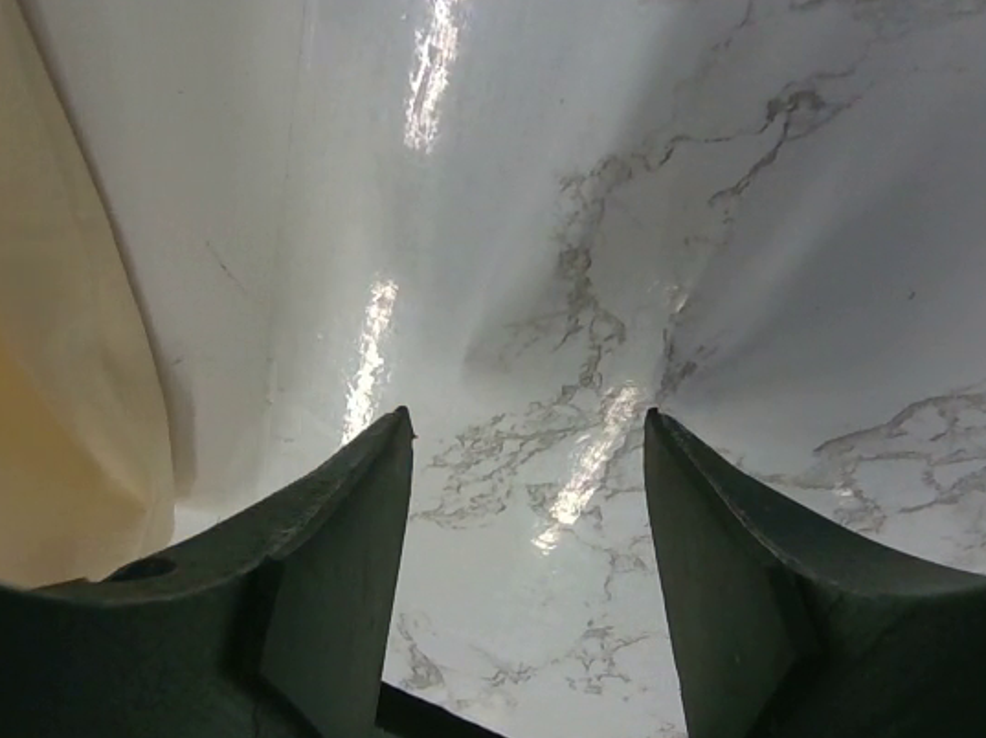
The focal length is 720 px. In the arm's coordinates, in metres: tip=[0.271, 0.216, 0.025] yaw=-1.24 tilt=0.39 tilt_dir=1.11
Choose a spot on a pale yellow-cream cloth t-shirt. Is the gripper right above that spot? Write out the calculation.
Pale yellow-cream cloth t-shirt: at (63, 483)
Where the gripper would land: (545, 385)
Error right in the image ≈ -0.121 m
Error up in the image ≈ -0.035 m
Image right, in the arm's axes = (cos(yaw), sin(yaw)) = (cos(-1.24), sin(-1.24)) = (0.325, -0.946)
Image up, in the arm's axes = (-sin(yaw), cos(yaw)) = (0.946, 0.325)
Move = error right × image right + error up × image up = -0.121 × (0.325, -0.946) + (-0.035) × (0.946, 0.325) = (-0.072, 0.103) m
Target = tip + move = (0.271, 0.216) + (-0.072, 0.103) = (0.199, 0.319) m
Length of the move = √((-0.072)² + 0.103²) = 0.126 m
Lined up (within 0.02 m)? 0.126 ≥ 0.02, so no
